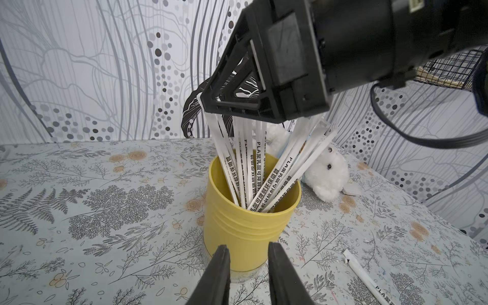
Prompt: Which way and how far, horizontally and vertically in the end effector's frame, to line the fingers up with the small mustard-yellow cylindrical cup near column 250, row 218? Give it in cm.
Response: right 0.3 centimeters / down 4.1 centimeters

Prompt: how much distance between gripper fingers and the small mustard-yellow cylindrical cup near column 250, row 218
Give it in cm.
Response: around 7.3 centimeters

